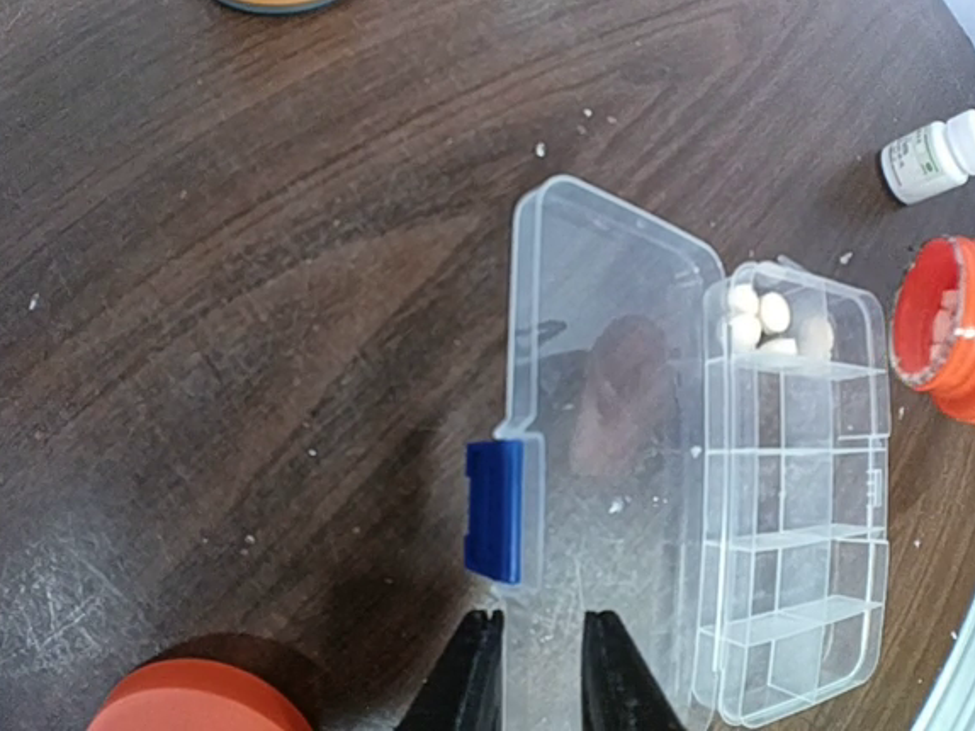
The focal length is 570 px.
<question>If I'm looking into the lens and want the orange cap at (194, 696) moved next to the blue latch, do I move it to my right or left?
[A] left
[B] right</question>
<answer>A</answer>
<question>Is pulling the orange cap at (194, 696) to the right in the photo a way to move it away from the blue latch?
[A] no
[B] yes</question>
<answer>A</answer>
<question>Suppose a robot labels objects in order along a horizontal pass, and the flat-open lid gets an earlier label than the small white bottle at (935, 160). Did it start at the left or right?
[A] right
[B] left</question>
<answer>B</answer>
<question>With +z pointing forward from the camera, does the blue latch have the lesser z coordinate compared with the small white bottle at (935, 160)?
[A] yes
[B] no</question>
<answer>A</answer>
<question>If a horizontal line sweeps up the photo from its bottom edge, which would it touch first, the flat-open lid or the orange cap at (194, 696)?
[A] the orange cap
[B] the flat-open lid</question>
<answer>A</answer>
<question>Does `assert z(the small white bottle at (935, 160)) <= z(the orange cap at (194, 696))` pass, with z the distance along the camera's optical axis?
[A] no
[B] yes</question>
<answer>A</answer>
